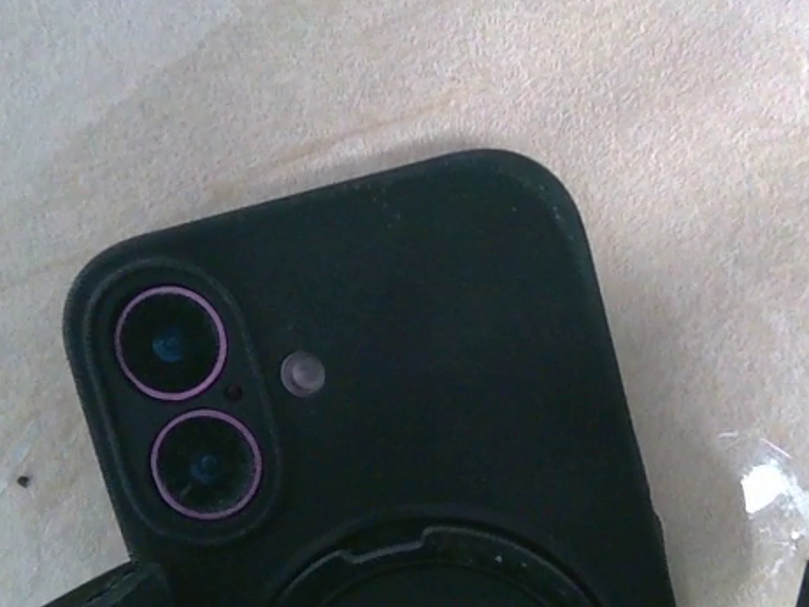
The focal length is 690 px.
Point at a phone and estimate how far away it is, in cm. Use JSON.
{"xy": [350, 386], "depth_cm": 9.4}
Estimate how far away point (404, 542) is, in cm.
9.6
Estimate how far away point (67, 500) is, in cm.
10.8
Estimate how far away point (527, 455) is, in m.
0.096
